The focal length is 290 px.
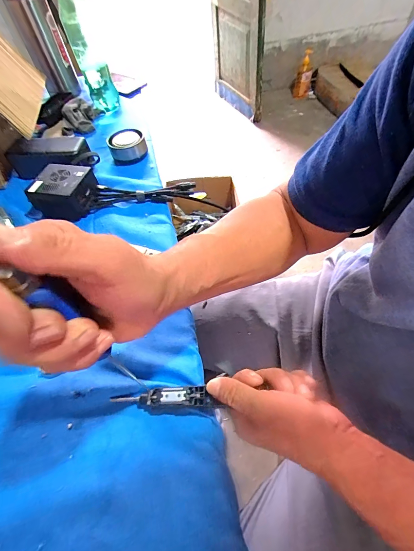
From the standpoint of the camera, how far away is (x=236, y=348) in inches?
17.85

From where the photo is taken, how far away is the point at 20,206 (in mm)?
464

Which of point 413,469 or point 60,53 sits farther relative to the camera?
point 60,53

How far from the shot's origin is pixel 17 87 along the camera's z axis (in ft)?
1.574

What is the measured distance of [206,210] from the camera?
1.244 meters

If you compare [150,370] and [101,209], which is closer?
[150,370]

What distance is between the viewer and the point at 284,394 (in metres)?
0.241

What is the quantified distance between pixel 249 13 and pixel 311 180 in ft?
5.252

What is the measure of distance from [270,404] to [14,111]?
1.786 ft

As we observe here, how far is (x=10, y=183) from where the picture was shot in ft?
1.653

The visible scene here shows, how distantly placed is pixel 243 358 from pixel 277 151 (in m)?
1.384

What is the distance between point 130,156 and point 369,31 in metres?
2.078

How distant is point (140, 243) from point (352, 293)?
0.282 metres

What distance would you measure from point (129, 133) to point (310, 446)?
1.776 ft

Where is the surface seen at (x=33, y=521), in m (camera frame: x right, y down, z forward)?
(-0.141, 0.201, 0.242)

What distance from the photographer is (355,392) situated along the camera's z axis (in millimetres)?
306

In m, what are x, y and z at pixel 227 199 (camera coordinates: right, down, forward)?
(0.090, -0.330, 1.229)

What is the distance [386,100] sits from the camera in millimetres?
199

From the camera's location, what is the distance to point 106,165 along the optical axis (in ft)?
1.731

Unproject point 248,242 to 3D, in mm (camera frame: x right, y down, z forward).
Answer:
(41, -32, 272)

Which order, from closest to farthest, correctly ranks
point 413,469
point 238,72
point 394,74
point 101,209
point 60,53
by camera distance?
1. point 394,74
2. point 413,469
3. point 101,209
4. point 60,53
5. point 238,72

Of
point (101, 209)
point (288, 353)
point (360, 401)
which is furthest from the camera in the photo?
point (101, 209)

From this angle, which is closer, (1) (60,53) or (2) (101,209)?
(2) (101,209)
